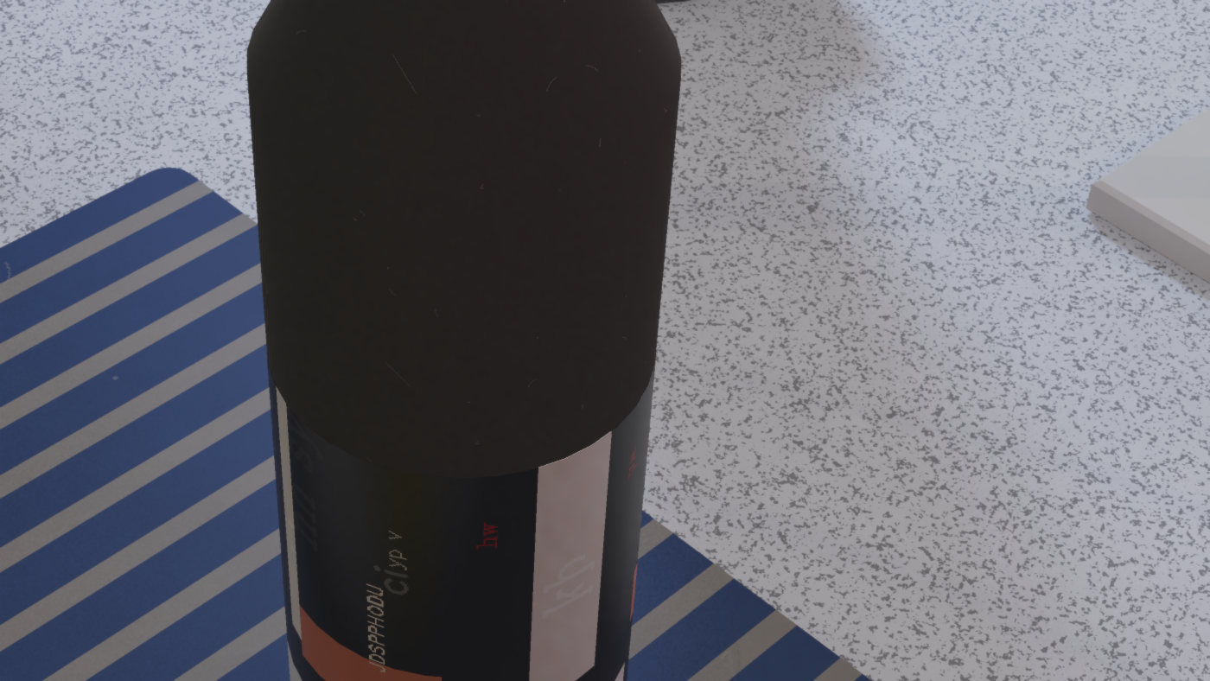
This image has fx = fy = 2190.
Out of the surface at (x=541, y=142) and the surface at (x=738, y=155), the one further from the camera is the surface at (x=738, y=155).
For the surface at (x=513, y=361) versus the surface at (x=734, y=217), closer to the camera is the surface at (x=513, y=361).
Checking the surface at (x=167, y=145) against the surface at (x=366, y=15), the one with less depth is the surface at (x=366, y=15).
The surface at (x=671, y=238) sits 77.0 cm from the camera.
